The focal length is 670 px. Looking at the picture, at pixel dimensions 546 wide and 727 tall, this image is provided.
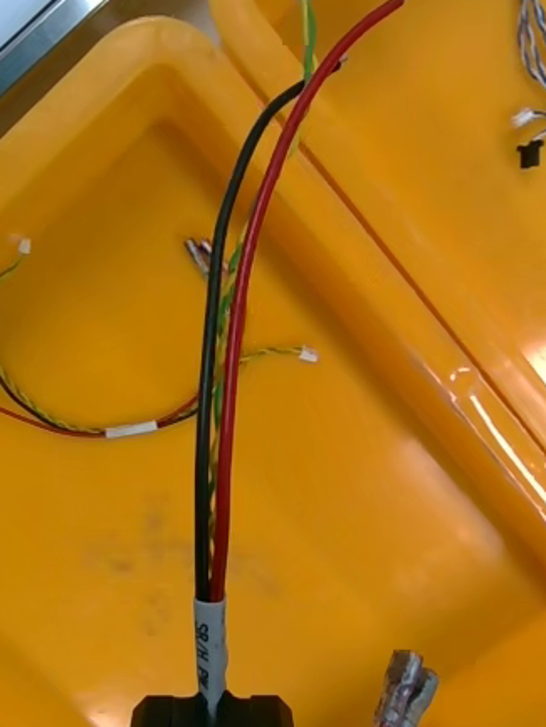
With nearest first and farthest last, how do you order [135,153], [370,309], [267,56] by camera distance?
[267,56], [370,309], [135,153]

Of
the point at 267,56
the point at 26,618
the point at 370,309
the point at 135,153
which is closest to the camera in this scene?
the point at 267,56

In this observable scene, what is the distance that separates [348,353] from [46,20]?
18.3 cm

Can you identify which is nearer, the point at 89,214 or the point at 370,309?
the point at 370,309

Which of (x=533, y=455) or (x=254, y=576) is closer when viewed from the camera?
(x=533, y=455)

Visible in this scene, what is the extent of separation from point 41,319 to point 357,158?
152 millimetres

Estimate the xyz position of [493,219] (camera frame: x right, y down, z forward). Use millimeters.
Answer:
(98, -64, 309)

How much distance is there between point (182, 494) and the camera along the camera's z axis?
0.311m

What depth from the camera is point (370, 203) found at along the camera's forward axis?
0.238m

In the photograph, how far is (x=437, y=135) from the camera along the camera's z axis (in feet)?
0.984

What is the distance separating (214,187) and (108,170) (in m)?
0.046

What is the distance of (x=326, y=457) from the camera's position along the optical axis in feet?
1.041

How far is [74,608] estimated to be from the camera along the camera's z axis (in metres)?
0.314

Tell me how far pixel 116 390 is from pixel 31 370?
0.130 ft

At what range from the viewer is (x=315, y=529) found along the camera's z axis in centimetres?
32.3

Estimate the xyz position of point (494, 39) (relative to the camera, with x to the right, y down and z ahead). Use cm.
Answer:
(9.4, -13.8, 29.6)

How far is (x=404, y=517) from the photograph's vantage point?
0.327m

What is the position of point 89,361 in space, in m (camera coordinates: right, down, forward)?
(-0.083, -0.001, 0.296)

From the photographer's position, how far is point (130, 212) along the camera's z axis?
28.8cm

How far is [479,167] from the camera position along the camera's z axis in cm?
30.4

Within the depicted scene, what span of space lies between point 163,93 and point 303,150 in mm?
59

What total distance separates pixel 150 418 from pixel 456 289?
14.5 cm

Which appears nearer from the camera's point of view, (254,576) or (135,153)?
(135,153)
